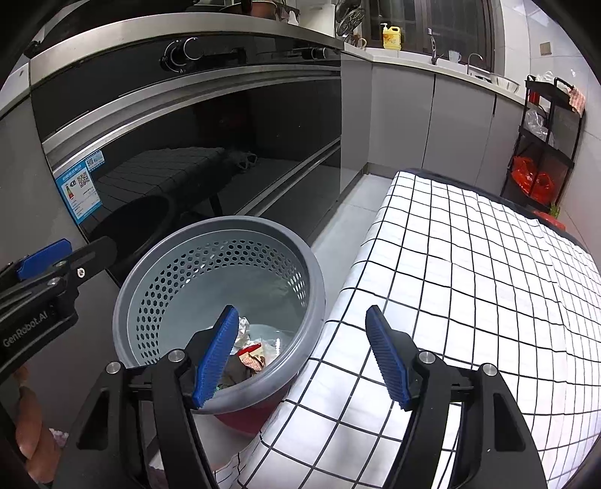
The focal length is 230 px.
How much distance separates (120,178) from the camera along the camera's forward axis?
0.721 feet

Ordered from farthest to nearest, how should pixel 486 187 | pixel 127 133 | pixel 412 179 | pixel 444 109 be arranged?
pixel 486 187 > pixel 444 109 > pixel 412 179 > pixel 127 133

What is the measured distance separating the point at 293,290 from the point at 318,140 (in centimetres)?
55.4

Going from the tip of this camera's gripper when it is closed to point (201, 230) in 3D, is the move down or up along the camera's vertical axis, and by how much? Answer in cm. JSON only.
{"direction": "up", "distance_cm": 7.8}

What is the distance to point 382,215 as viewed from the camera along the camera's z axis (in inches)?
14.09

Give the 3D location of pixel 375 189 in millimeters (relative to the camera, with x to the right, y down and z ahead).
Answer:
(429, -390, 1260)

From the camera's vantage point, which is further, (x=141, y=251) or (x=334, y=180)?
(x=334, y=180)

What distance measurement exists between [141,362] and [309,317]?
0.659 ft

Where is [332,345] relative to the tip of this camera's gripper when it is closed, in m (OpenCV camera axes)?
(0.029, 0.049, 0.082)

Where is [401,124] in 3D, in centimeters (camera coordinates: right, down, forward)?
(57.1, -75.6, 107.8)

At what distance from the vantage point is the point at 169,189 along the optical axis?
12.00 inches

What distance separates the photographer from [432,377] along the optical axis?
6.1 cm

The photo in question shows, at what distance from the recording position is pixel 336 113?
737 millimetres

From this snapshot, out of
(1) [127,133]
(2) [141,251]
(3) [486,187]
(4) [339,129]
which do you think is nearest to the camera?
(1) [127,133]

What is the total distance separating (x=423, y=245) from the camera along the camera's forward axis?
1.000ft

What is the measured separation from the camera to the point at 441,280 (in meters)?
0.257

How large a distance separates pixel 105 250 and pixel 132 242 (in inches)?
8.29

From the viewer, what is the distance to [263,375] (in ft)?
0.563

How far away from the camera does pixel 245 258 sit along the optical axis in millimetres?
372

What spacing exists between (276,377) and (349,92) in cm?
101.9

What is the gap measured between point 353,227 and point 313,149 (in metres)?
0.451

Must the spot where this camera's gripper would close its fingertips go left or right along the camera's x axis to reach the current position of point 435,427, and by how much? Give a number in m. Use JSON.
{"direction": "right", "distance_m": 0.035}

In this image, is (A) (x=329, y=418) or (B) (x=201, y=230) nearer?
(A) (x=329, y=418)

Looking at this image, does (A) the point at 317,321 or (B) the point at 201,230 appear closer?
(A) the point at 317,321

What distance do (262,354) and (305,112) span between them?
0.608m

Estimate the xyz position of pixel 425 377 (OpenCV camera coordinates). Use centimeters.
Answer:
(4.3, 4.2, 6.4)

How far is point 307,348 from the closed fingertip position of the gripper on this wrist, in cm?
8.2
